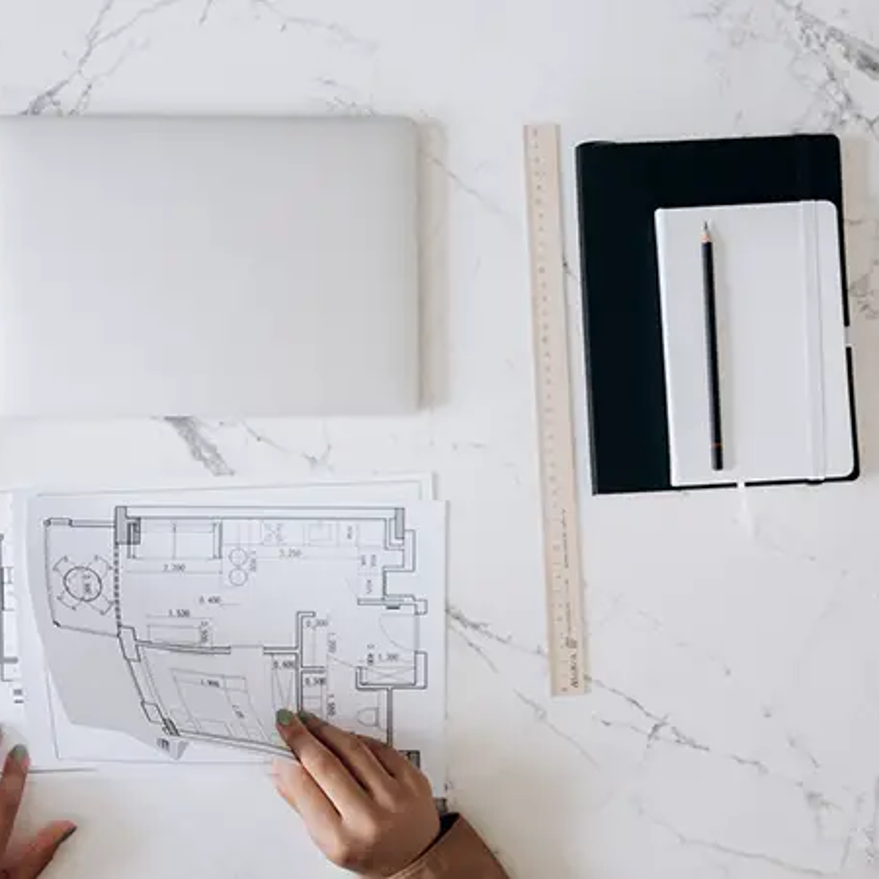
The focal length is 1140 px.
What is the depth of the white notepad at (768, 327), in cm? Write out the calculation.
Edge pixels: (755, 204), (755, 484)
True size ≈ 22.7 cm
Apparent size = 484 - 204 = 280 px
Depth = focal length * true size / apparent size = 1140 * 22.7 / 280 = 92.4 cm
